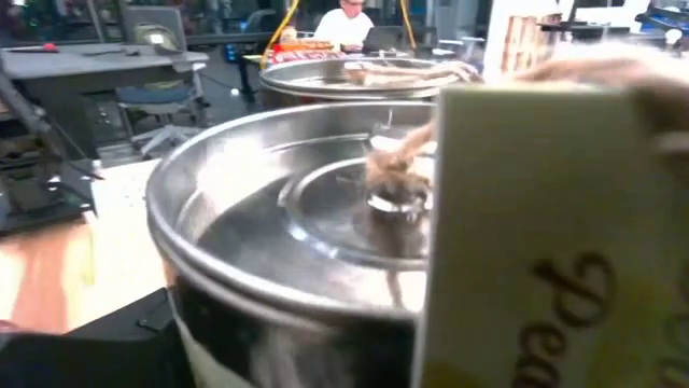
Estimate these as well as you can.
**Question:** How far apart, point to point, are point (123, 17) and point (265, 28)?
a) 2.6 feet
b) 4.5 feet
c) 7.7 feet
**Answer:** c) 7.7 feet

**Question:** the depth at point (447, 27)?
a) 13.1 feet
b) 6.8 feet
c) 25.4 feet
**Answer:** a) 13.1 feet

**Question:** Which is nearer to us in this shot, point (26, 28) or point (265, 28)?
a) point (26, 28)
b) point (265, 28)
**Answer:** a) point (26, 28)

